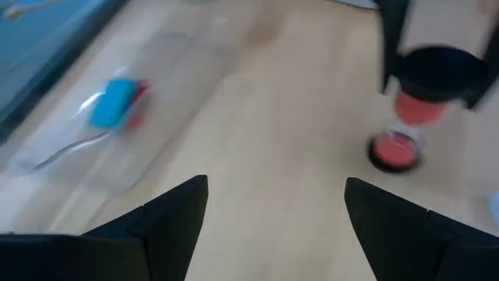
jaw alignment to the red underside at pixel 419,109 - right: 3.6 in, up: 0.9 in
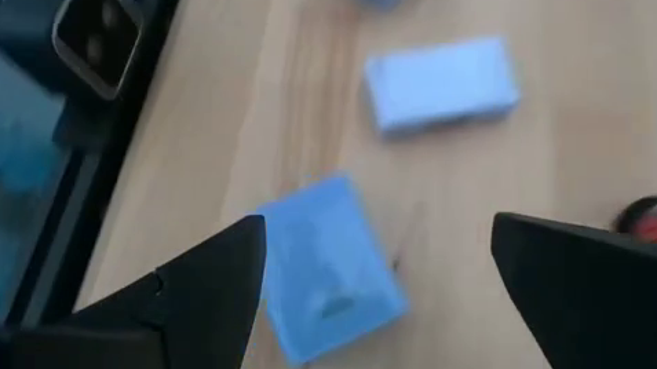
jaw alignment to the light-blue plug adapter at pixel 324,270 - left: 0.7 in, down: 1.4 in
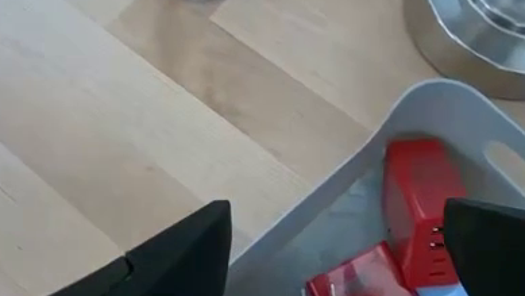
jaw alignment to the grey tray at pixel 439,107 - right: 2.0 in, up: 0.1 in
